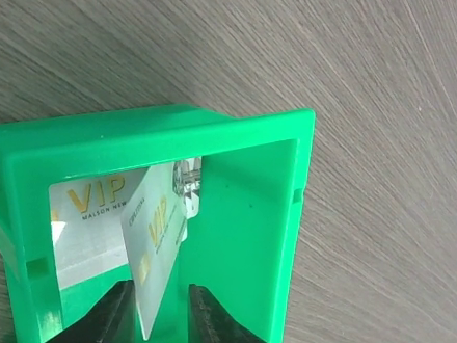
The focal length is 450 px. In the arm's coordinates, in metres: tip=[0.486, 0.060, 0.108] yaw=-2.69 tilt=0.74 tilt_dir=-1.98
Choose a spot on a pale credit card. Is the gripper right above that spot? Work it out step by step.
Pale credit card: pixel (153, 212)
Going straight down, the gripper lands at: (77, 228)
Error right in the picture ≈ 0.024 m
Error up in the picture ≈ 0.009 m
Picture right, in the arm's axes = (cos(yaw), sin(yaw)) = (cos(-2.69), sin(-2.69)) = (-0.900, -0.436)
Picture up, in the arm's axes = (-sin(yaw), cos(yaw)) = (0.436, -0.900)
Move = error right × picture right + error up × picture up = 0.024 × (-0.900, -0.436) + 0.009 × (0.436, -0.900) = (-0.018, -0.019) m
Target = tip + move = (0.486, 0.060) + (-0.018, -0.019) = (0.468, 0.041) m
Length of the move = √((-0.018)² + (-0.019)²) = 0.026 m
Lined up (within 0.02 m)? 0.026 ≥ 0.02, so no
